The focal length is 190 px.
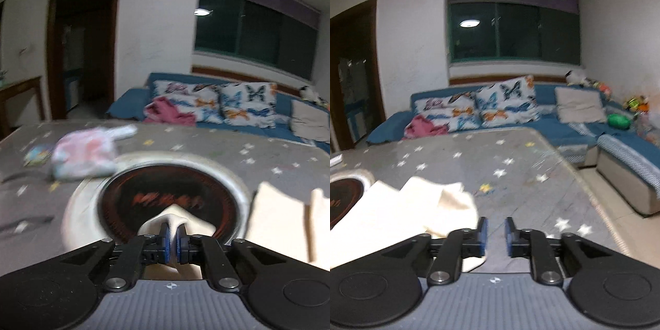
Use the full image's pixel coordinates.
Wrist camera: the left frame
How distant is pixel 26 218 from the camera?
23.7 centimetres

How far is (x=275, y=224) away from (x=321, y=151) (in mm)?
542

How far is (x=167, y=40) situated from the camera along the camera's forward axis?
5.458ft

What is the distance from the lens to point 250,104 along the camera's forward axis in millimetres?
1695

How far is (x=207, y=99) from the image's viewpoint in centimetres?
170.5

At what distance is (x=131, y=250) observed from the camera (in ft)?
0.275

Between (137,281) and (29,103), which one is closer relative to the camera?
(137,281)

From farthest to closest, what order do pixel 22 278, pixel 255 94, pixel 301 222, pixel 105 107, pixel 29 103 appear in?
pixel 105 107 → pixel 29 103 → pixel 255 94 → pixel 301 222 → pixel 22 278

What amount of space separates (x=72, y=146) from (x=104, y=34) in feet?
12.061

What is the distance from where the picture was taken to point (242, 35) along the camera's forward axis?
6.930 ft

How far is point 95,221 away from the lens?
0.845ft

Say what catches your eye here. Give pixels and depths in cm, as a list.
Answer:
- round cooktop (171, 195): 31.8 cm
- cream garment (276, 221): 26.1 cm

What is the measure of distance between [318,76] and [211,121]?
2346 mm

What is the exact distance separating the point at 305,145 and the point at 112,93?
1909 millimetres

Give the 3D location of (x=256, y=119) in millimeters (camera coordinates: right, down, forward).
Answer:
(891, -463, 1705)

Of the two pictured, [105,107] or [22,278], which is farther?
[105,107]

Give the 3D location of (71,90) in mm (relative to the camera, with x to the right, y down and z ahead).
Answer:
(-1613, -1308, 2854)

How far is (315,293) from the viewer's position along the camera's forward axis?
38 mm
